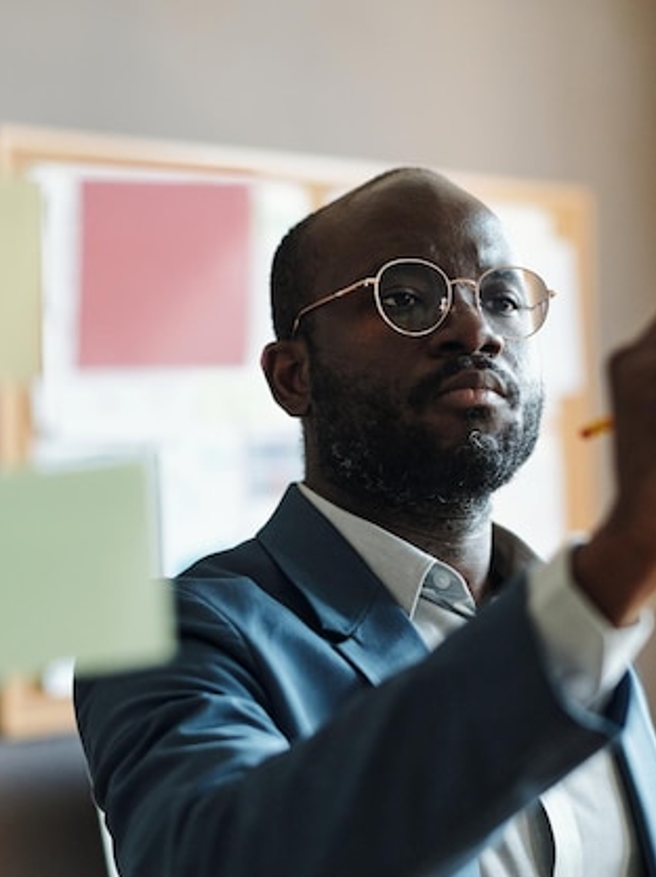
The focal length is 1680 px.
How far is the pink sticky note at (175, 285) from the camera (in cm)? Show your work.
Opposite edges: (164, 181), (164, 366)
Actual size ~ 9.2 cm
Size in pixels = 366 - 181 = 185 px
Depth = focal length * actual size / size in pixels = 1680 * 9.2 / 185 = 83.5 cm
